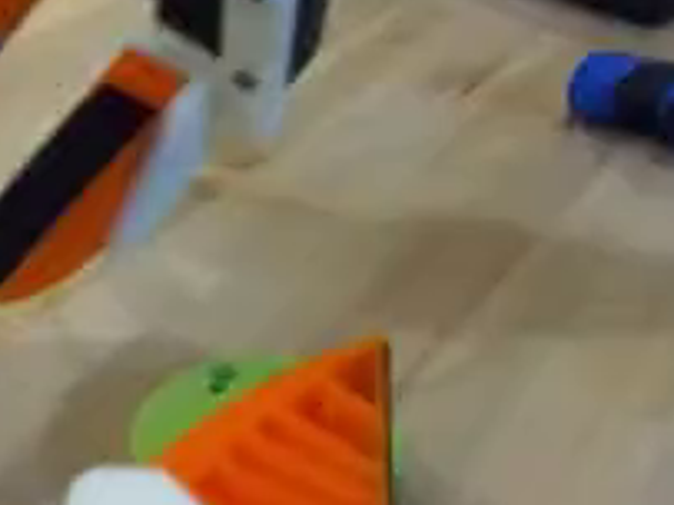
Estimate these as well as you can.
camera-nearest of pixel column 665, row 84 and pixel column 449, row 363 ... Pixel column 449, row 363
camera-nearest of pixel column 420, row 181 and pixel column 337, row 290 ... Pixel column 337, row 290
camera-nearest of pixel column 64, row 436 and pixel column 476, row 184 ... Pixel column 64, row 436
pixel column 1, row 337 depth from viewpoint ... 0.46 m
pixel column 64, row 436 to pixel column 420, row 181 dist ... 0.24 m
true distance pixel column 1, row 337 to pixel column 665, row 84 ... 0.36 m
